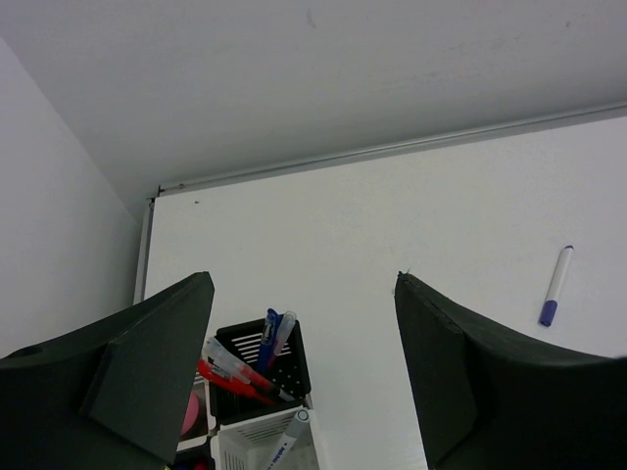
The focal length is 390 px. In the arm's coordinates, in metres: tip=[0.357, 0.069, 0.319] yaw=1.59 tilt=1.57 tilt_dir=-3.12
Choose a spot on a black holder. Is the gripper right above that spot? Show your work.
Black holder: pixel (288, 374)
Where the gripper would land: (346, 450)
Error right in the picture ≈ -0.062 m
Error up in the picture ≈ 0.077 m
Picture right, in the arm's axes = (cos(yaw), sin(yaw)) = (cos(1.59), sin(1.59)) = (-0.019, 1.000)
Picture up, in the arm's axes = (-sin(yaw), cos(yaw)) = (-1.000, -0.019)
Move = error right × picture right + error up × picture up = -0.062 × (-0.019, 1.000) + 0.077 × (-1.000, -0.019) = (-0.076, -0.063) m
New position = tip + move = (0.357, 0.069) + (-0.076, -0.063) = (0.281, 0.006) m
Distance to move = √((-0.076)² + (-0.063)²) = 0.099 m
Lined up (within 0.02 m)? 0.099 ≥ 0.02, so no
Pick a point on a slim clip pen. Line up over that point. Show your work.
Slim clip pen: pixel (270, 325)
Where the gripper would land: (346, 450)
Error right in the picture ≈ -0.057 m
Error up in the picture ≈ 0.081 m
Picture right, in the arm's axes = (cos(yaw), sin(yaw)) = (cos(1.59), sin(1.59)) = (-0.019, 1.000)
Picture up, in the arm's axes = (-sin(yaw), cos(yaw)) = (-1.000, -0.019)
Move = error right × picture right + error up × picture up = -0.057 × (-0.019, 1.000) + 0.081 × (-1.000, -0.019) = (-0.080, -0.059) m
New position = tip + move = (0.357, 0.069) + (-0.080, -0.059) = (0.277, 0.010) m
Distance to move = √((-0.080)² + (-0.059)²) = 0.099 m
Lined up before the move (within 0.02 m)? 0.099 ≥ 0.02, so no
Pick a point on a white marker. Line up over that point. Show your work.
White marker: pixel (550, 307)
Where the gripper would land: (346, 450)
Error right in the picture ≈ 0.247 m
Error up in the picture ≈ 0.140 m
Picture right, in the arm's axes = (cos(yaw), sin(yaw)) = (cos(1.59), sin(1.59)) = (-0.019, 1.000)
Picture up, in the arm's axes = (-sin(yaw), cos(yaw)) = (-1.000, -0.019)
Move = error right × picture right + error up × picture up = 0.247 × (-0.019, 1.000) + 0.140 × (-1.000, -0.019) = (-0.145, 0.244) m
New position = tip + move = (0.357, 0.069) + (-0.145, 0.244) = (0.212, 0.313) m
Distance to move = √((-0.145)² + 0.244²) = 0.284 m
Lined up before the move (within 0.02 m)? 0.284 ≥ 0.02, so no
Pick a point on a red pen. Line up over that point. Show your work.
Red pen: pixel (231, 384)
Where the gripper would land: (346, 450)
Error right in the picture ≈ -0.091 m
Error up in the picture ≈ 0.033 m
Picture right, in the arm's axes = (cos(yaw), sin(yaw)) = (cos(1.59), sin(1.59)) = (-0.019, 1.000)
Picture up, in the arm's axes = (-sin(yaw), cos(yaw)) = (-1.000, -0.019)
Move = error right × picture right + error up × picture up = -0.091 × (-0.019, 1.000) + 0.033 × (-1.000, -0.019) = (-0.031, -0.092) m
New position = tip + move = (0.357, 0.069) + (-0.031, -0.092) = (0.326, -0.023) m
Distance to move = √((-0.031)² + (-0.092)²) = 0.097 m
Lined up before the move (within 0.02 m)? 0.097 ≥ 0.02, so no
